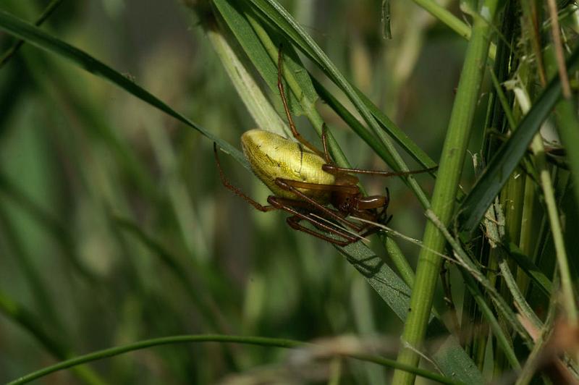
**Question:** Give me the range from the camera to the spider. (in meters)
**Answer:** 0.063 m.

